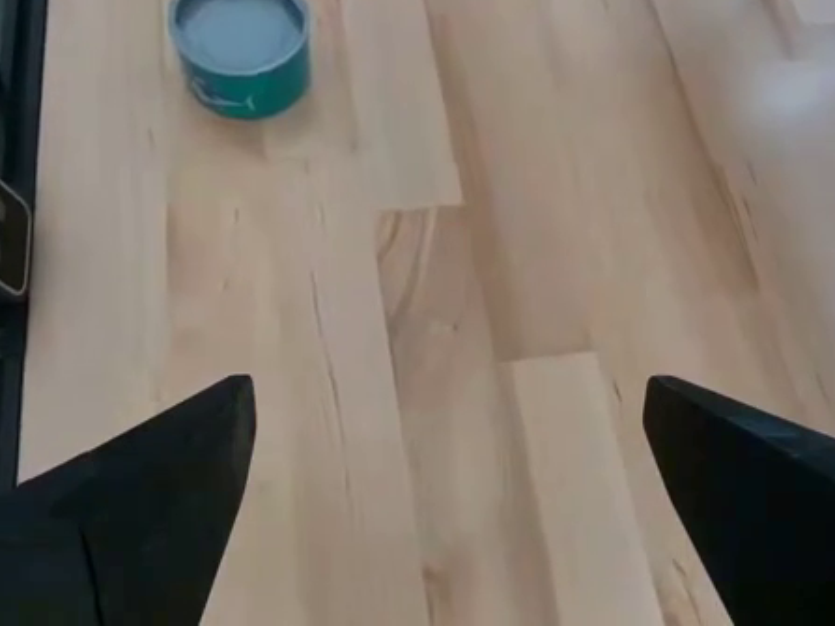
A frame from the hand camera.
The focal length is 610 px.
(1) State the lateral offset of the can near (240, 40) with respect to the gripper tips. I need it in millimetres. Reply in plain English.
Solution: I'd say 86 mm to the left.
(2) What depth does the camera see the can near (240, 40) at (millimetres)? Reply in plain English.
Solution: It's 279 mm away.
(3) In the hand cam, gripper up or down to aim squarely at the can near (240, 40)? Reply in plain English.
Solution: Shift up.
